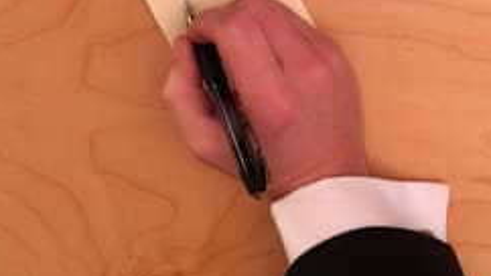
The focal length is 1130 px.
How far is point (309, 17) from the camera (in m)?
0.643
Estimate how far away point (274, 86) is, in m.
0.616
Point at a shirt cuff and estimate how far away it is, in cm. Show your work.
Pixel: (358, 210)
Edge pixels: (272, 218), (447, 199)
Size in the image = √((447 - 272)² + (218 - 199)²) = 176 px
Physical size ≈ 9.8 cm
Distance = focal length × physical size / size in the image = 1130 × 9.8 / 176 = 62.9 cm
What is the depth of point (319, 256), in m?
0.608
